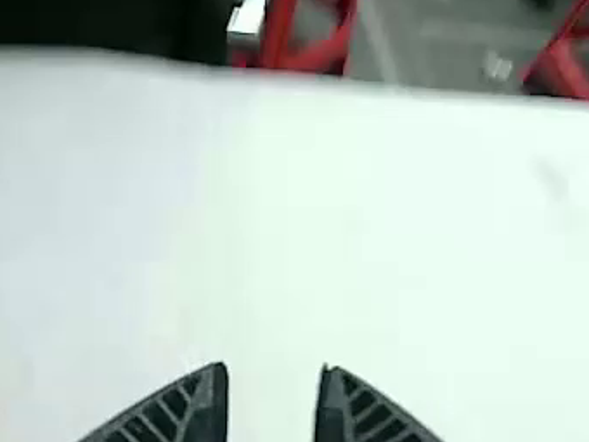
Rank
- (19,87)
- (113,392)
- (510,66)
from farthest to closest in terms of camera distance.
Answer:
1. (510,66)
2. (19,87)
3. (113,392)

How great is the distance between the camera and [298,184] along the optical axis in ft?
1.34

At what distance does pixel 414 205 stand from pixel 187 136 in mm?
126

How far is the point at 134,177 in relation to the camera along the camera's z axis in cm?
38.8

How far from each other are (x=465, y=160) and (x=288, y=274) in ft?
0.47

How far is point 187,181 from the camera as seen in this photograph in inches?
15.49

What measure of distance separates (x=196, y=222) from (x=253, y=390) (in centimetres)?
9.3

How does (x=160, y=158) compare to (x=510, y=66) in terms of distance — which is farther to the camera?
(x=510, y=66)

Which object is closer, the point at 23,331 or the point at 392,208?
the point at 23,331

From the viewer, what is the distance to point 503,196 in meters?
0.44

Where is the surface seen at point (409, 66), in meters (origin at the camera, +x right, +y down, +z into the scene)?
(0.239, -0.319, 1.648)

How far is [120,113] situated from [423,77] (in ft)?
4.26

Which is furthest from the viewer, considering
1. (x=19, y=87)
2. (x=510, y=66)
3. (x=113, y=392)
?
(x=510, y=66)

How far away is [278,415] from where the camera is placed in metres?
0.32

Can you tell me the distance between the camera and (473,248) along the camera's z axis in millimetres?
407

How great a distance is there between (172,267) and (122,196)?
0.05 m

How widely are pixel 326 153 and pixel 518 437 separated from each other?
0.18 metres

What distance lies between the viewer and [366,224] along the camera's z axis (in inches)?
15.81

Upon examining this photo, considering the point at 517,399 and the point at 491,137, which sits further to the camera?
the point at 491,137

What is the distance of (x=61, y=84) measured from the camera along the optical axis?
42.1 centimetres

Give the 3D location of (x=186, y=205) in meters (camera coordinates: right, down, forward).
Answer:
(-0.053, -0.008, 0.384)

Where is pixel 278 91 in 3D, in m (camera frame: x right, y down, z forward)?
(-0.010, -0.075, 0.454)

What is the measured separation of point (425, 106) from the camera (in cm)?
47.3
